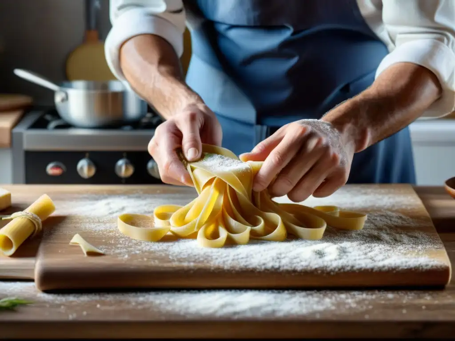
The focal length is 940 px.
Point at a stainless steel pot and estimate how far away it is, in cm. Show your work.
Position in the image: (91, 101)
Edges: (14, 72), (146, 114)
Size in pixels = √((146 − 14)² + (114 − 72)²) = 139 px
Physical size ≈ 31.0 cm
Distance = focal length × physical size ÷ size in pixels = 940 × 31.0 ÷ 139 = 209.6 cm
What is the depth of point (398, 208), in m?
1.520
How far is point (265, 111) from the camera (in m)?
1.744
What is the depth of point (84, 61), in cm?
249.7
